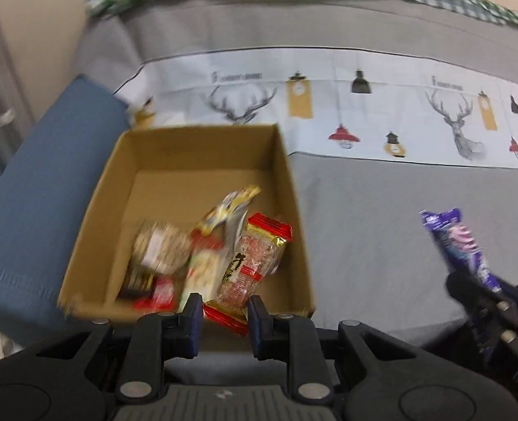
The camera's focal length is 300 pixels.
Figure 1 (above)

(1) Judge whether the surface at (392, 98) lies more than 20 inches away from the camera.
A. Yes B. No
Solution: A
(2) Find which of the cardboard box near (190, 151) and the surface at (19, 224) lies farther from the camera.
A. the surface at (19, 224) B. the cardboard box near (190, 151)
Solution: B
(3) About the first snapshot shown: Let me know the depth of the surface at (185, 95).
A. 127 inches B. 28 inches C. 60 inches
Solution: B
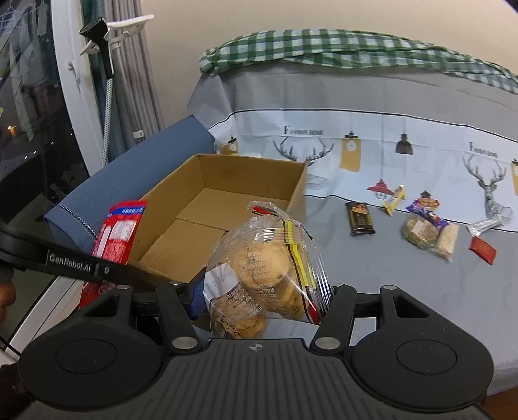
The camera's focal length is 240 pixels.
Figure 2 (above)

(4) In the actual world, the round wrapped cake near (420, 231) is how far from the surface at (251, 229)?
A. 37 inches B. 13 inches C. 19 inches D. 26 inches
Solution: C
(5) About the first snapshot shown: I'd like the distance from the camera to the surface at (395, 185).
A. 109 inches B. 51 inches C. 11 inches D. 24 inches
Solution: D
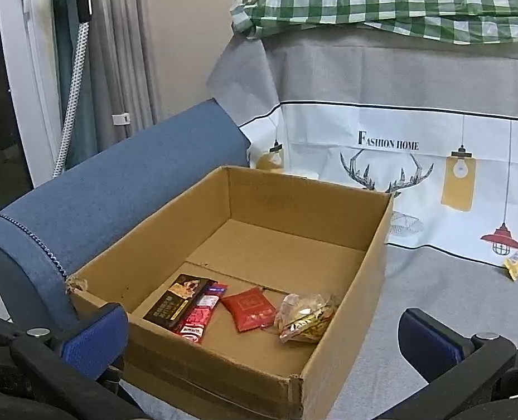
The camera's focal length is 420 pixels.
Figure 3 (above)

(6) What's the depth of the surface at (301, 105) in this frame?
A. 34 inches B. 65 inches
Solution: A
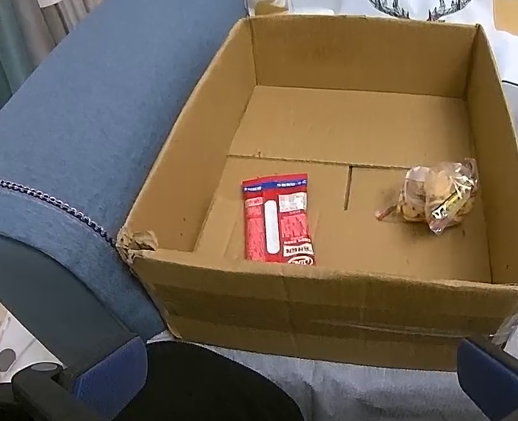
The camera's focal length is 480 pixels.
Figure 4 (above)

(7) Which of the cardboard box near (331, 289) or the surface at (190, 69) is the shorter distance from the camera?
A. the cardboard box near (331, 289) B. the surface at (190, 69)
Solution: A
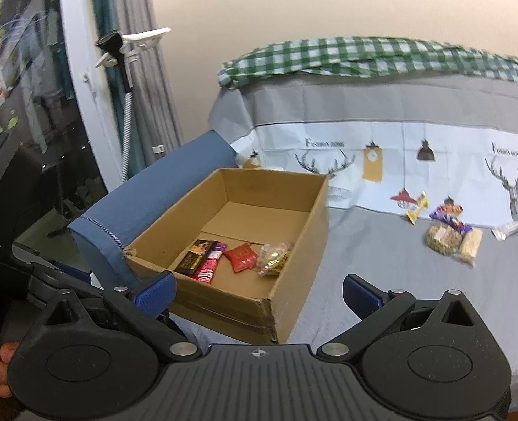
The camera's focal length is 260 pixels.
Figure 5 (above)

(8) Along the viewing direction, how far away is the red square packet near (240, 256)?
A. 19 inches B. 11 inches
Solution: A
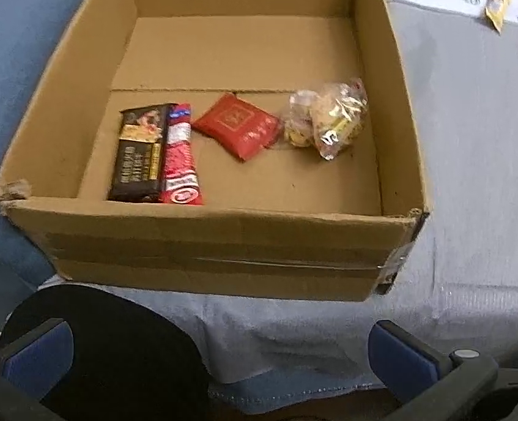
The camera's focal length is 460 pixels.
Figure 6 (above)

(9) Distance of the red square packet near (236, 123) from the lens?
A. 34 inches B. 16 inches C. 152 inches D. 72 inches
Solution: B
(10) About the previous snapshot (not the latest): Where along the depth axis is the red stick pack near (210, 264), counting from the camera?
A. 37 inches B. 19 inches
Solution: B
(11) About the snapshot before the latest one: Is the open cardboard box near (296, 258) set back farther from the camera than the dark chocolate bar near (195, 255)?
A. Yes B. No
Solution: B
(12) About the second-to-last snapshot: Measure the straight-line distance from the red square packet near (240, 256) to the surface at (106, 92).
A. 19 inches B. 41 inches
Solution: B
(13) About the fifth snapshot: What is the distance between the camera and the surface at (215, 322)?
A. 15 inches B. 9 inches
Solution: A
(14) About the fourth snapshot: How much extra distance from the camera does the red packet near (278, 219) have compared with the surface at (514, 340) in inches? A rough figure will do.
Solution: 3 inches
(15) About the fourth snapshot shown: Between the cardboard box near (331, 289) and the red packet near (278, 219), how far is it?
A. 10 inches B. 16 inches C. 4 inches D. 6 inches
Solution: D
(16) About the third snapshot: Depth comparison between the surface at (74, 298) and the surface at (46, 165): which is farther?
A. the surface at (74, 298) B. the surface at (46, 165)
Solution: B
